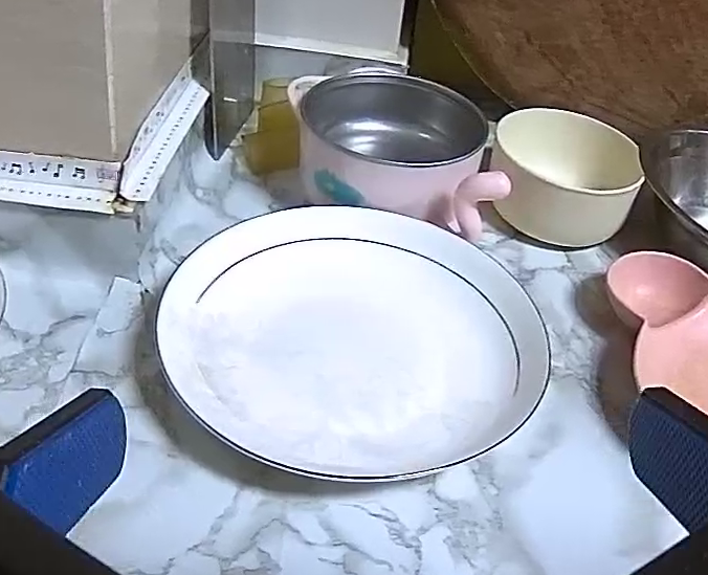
In this picture, how far from the camera is pixel [289, 363]?
Options: 0.14 metres | 0.25 metres | 0.43 metres
0.43 metres
In this picture, how far from the camera is pixel [515, 540]?
Options: 0.36 metres | 0.18 metres
0.36 metres
In this picture, how far from the camera is pixel [554, 523]?
Options: 0.37 metres | 0.17 metres | 0.08 metres
0.37 metres
In this picture, how far from the camera is pixel [0, 569]?
Options: 0.14 metres | 0.07 metres
0.07 metres
In this picture, how far from the camera is pixel [463, 420]?
Options: 0.85 metres | 0.41 metres
0.41 metres
In this picture, how far from the camera is pixel [543, 556]?
Options: 0.08 metres | 0.35 metres | 0.76 metres | 0.16 metres
0.35 metres
I need to know: is pixel [345, 277] over 0.7 metres from the camera?
Options: No | Yes
No
Next, the distance between pixel [515, 540] and pixel [289, 363].
Options: 0.25 metres | 0.15 metres
0.15 metres
